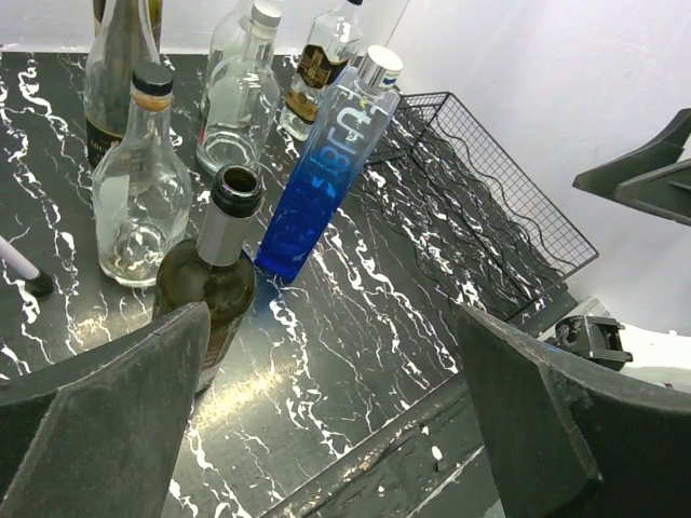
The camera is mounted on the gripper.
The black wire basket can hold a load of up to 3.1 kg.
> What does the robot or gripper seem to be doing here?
It seems to be reaching for a dark green bottle among the bottles on the table.
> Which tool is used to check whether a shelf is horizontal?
A spirit level
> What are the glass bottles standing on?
A black surface with white marbling
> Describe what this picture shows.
Dark gripper fingers are near a group of empty-looking glass bottles, including a blue one, on a black marbled surface with a black wire basket beside them.
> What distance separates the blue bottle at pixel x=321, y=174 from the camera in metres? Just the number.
0.421
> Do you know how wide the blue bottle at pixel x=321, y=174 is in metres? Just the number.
0.058
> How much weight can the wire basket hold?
The wire basket can hold up to 3.1 kg.
